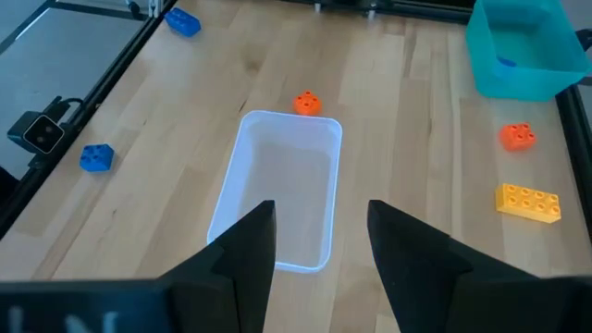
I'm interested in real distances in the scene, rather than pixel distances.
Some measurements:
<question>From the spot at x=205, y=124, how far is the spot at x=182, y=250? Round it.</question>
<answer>0.19 m.</answer>
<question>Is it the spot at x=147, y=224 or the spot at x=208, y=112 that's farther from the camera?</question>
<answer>The spot at x=208, y=112.</answer>
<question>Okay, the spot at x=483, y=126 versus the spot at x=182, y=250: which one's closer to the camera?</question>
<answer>The spot at x=182, y=250.</answer>
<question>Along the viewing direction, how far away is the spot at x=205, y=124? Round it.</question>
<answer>0.46 m.</answer>
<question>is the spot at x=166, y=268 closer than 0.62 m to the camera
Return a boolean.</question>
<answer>True</answer>
